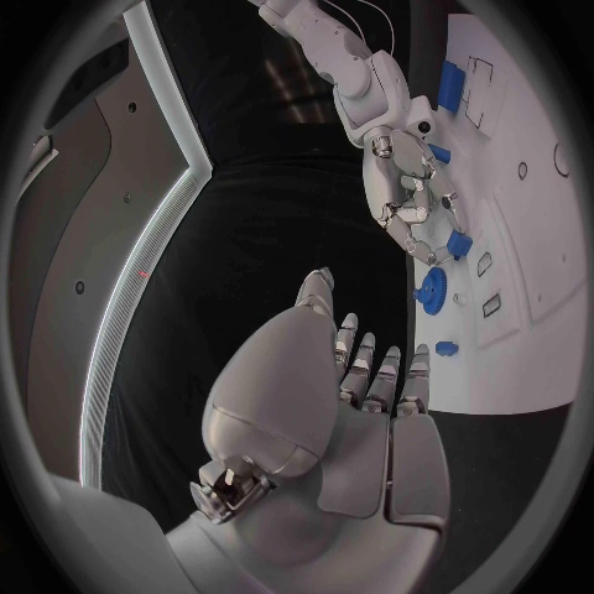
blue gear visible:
Yes.
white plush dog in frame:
No.
